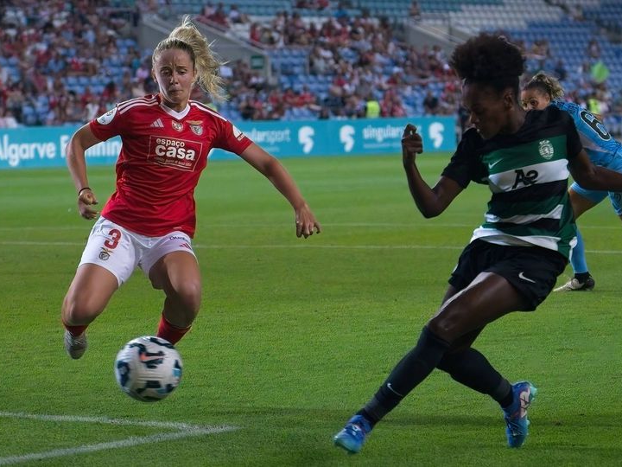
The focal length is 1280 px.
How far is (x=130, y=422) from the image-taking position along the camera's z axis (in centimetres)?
644

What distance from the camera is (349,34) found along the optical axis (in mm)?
47949

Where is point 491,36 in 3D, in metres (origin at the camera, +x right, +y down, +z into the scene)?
(0.83, -0.91, 5.91)

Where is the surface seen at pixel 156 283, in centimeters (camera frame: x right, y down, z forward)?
(-87, 28, 728)

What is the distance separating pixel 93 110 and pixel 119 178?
29520 millimetres

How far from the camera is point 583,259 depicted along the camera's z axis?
11249mm

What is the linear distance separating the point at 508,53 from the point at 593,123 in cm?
510

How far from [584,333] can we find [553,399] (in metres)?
2.25

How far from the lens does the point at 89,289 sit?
6980mm

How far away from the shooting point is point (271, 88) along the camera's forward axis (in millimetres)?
43037

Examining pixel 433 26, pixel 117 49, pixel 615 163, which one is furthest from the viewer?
pixel 433 26

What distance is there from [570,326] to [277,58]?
3593 centimetres

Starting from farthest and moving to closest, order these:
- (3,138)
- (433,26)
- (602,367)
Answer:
1. (433,26)
2. (3,138)
3. (602,367)

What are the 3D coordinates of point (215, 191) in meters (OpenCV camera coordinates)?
(-1.89, -0.83, 25.48)

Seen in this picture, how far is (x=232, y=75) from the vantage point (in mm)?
42595

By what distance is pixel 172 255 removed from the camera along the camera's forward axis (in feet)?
23.5

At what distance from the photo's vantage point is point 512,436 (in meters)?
5.88

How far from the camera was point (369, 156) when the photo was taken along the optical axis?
128 ft

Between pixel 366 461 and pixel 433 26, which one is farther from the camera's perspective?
pixel 433 26

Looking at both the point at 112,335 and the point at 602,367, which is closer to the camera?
the point at 602,367

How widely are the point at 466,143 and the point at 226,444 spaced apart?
181cm

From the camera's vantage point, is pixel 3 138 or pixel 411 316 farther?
pixel 3 138

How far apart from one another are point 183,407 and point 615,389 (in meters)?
2.39
